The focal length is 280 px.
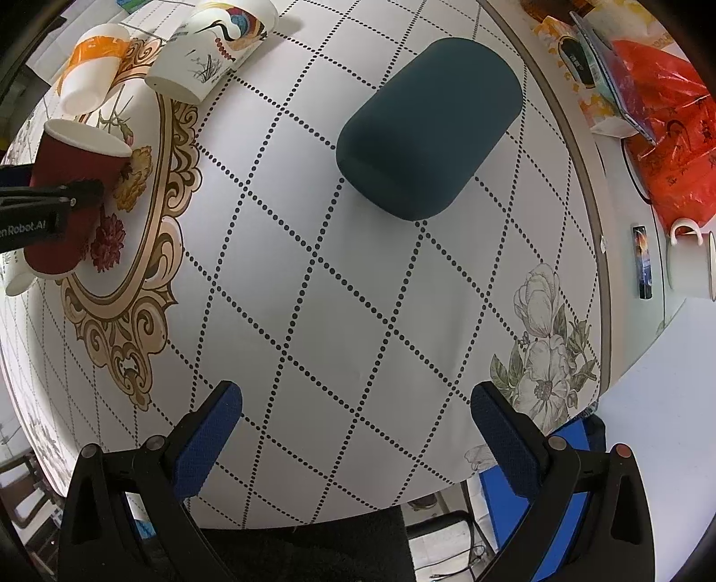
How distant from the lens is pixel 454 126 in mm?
125

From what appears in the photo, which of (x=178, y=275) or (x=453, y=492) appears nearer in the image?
(x=178, y=275)

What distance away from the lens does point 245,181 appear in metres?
0.203

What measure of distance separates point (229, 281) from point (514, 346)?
0.266 metres

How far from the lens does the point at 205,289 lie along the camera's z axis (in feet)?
0.688

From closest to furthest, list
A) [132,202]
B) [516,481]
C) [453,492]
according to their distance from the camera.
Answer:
[516,481], [132,202], [453,492]

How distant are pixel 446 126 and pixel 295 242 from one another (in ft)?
0.461

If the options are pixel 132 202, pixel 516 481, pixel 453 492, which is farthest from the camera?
pixel 453 492

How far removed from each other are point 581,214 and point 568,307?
0.367 ft

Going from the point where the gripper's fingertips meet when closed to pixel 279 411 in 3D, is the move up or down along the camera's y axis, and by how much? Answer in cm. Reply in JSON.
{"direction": "down", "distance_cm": 6.0}

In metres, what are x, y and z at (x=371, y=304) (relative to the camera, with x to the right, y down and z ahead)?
(0.012, 0.002, 0.219)

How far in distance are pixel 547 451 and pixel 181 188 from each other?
29.6cm

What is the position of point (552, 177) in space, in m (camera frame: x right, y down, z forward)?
(0.213, -0.136, 0.219)

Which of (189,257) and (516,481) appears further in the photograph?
(189,257)

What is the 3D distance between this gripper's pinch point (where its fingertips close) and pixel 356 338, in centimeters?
9.2

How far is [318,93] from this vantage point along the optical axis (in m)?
0.198

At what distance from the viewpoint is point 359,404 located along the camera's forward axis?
0.227 meters

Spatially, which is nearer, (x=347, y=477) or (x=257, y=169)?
(x=257, y=169)

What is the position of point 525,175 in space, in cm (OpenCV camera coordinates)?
(17.0, -12.7, 21.7)

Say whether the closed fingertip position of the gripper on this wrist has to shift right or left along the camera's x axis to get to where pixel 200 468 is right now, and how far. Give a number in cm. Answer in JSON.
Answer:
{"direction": "left", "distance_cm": 5.1}

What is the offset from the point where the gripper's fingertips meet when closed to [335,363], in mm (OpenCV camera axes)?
(-18, 14, 93)

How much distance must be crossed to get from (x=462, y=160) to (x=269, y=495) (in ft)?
1.123

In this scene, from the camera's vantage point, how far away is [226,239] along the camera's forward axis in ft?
0.678

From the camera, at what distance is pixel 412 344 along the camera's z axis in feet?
0.736

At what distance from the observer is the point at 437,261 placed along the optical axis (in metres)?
0.219

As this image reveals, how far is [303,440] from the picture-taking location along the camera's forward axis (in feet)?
0.746
